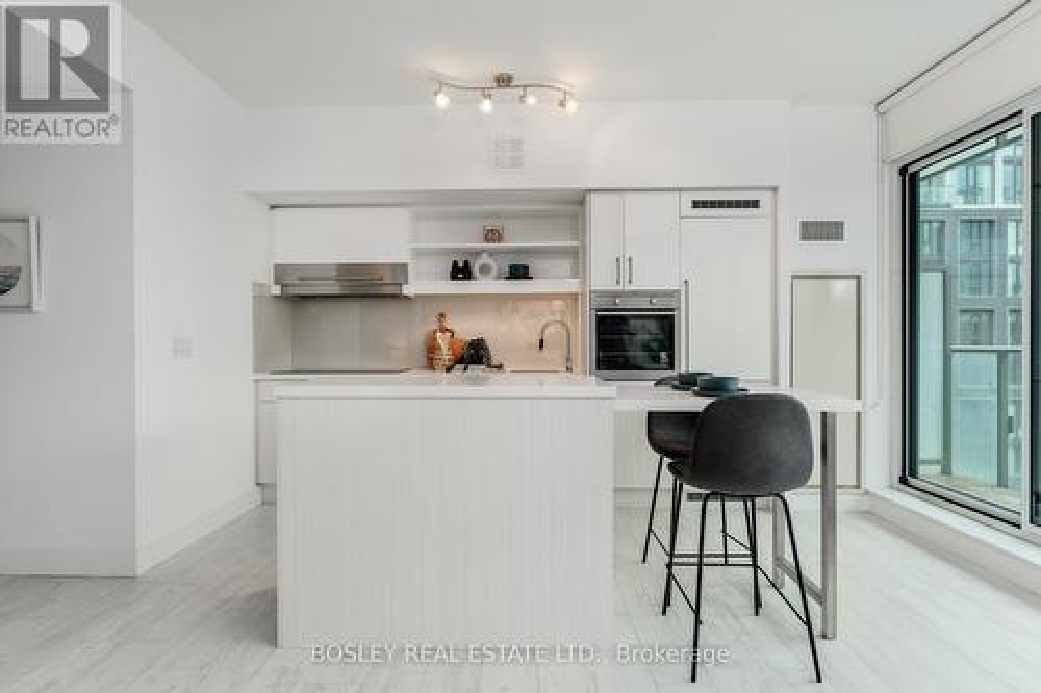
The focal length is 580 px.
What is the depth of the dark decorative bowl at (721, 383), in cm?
219.6
